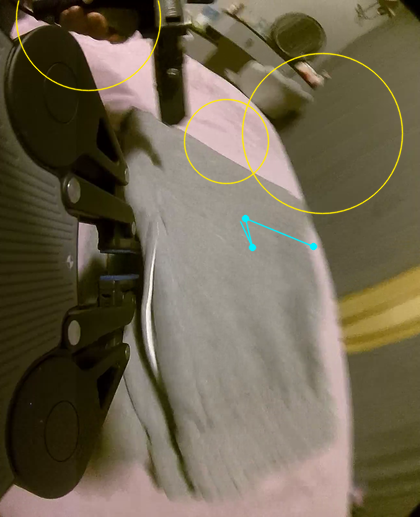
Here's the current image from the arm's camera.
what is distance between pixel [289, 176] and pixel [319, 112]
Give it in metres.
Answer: The distance is about 1.201 m.
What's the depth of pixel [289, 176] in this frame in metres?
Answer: Maybe 0.513 m.
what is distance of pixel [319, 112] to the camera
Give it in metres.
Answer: Estimated at 1.201 m.
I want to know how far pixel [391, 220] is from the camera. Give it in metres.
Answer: I'd estimate 0.778 m.
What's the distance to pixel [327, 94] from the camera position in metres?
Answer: About 1.164 m.
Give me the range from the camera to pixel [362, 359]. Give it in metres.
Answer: Roughly 0.780 m.
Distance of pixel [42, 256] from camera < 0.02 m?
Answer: No
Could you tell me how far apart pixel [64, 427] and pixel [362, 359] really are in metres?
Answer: It's about 1.097 m.
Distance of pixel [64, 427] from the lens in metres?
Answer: Approximately 0.042 m.
